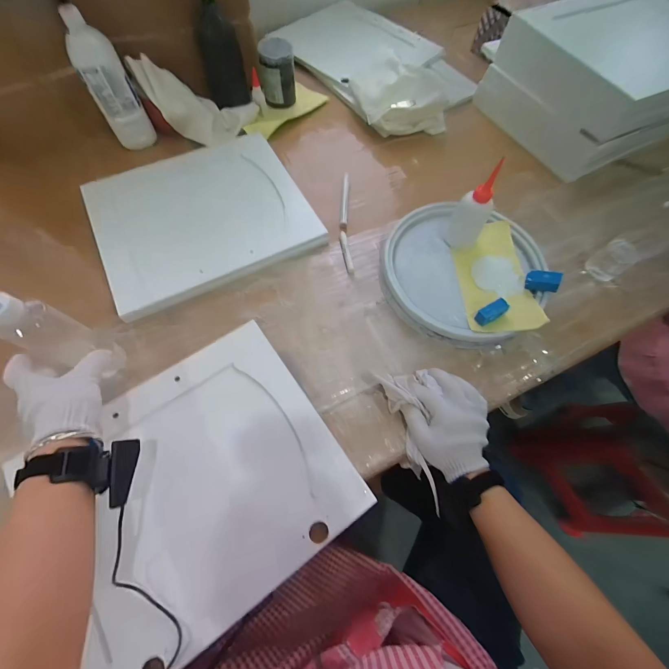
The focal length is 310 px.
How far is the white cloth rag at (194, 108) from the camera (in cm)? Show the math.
Opposite edges: (123, 59), (257, 116)
True size ~ 32.3 cm
Apparent size = sqrt((257 - 123)**2 + (116 - 59)**2) = 146 px
Depth = focal length * true size / apparent size = 310 * 32.3 / 146 = 68.6 cm
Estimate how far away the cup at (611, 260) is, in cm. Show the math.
Opposite edges: (590, 276), (633, 245)
True size ~ 10.3 cm
Apparent size = sqrt((633 - 590)**2 + (276 - 245)**2) = 53 px
Depth = focal length * true size / apparent size = 310 * 10.3 / 53 = 60.2 cm
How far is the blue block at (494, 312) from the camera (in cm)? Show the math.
Opposite edges: (475, 322), (507, 303)
True size ~ 6.2 cm
Apparent size = sqrt((507 - 475)**2 + (322 - 303)**2) = 37 px
Depth = focal length * true size / apparent size = 310 * 6.2 / 37 = 51.9 cm
